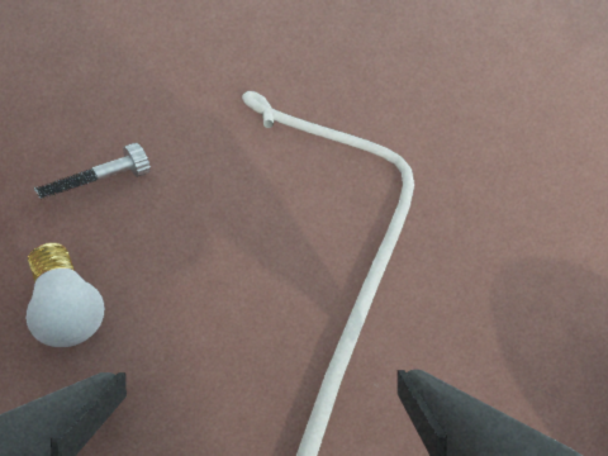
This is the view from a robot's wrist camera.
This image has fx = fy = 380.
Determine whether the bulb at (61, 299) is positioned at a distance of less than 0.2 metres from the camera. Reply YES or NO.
YES
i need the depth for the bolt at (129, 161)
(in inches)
6.6 inches, roughly.
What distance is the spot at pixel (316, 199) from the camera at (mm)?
186 millimetres from the camera.
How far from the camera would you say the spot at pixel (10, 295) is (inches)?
Depth: 5.1 inches.
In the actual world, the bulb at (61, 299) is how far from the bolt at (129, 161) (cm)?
approx 7.6 centimetres
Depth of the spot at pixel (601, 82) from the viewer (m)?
Close to 0.335 metres.
